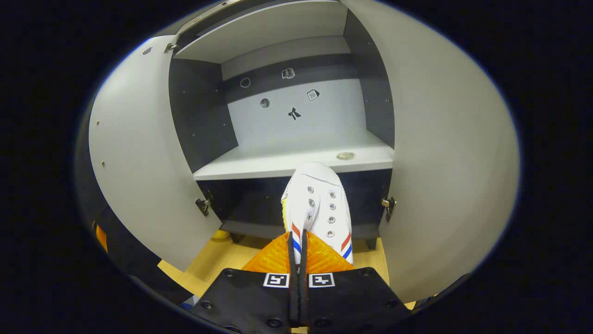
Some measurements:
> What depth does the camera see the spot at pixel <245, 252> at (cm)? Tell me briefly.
Estimated at 40.4 cm.
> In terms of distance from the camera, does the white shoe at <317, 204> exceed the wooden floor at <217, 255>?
No
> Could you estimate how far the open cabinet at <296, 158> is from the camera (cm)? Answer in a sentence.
Its depth is about 30.6 cm.
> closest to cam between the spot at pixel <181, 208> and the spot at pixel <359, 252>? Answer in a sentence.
It's the spot at pixel <181, 208>.
